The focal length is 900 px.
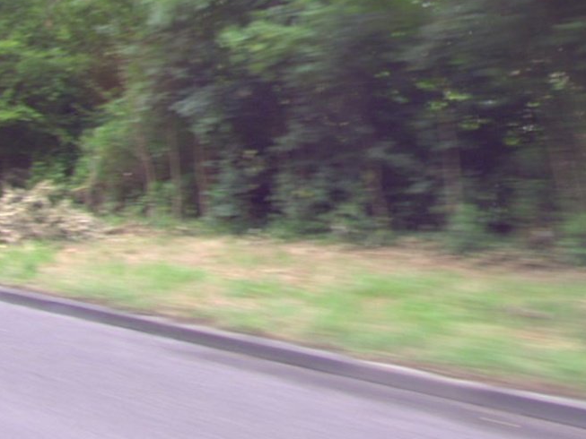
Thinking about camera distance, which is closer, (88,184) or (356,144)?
(356,144)

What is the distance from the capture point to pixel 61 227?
12.7 metres

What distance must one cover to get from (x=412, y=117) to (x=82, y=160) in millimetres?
9406

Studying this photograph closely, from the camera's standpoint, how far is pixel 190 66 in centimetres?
1403

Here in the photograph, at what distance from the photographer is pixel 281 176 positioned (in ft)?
45.1

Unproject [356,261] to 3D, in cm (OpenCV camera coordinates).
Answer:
(71, 44, 984)

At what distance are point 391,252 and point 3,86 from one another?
406 inches

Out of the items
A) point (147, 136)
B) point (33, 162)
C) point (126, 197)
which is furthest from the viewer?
point (33, 162)

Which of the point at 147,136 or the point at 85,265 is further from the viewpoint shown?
the point at 147,136

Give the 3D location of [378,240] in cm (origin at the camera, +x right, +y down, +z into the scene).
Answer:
(106, 25, 1103)

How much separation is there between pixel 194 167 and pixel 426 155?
5.47m

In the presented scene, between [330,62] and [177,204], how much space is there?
4990mm

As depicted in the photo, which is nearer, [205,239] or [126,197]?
[205,239]

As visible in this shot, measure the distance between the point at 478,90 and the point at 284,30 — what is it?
249 cm

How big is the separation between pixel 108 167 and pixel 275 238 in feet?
17.9

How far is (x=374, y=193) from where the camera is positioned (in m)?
11.2

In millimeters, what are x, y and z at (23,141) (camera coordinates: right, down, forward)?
(-5966, -1755, 20944)

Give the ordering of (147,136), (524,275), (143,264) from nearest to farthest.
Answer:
1. (524,275)
2. (143,264)
3. (147,136)

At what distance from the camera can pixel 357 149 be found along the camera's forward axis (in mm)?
12350

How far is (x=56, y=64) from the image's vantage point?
17883mm

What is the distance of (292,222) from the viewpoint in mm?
13175

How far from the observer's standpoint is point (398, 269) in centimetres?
902

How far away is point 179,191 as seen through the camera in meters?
14.2
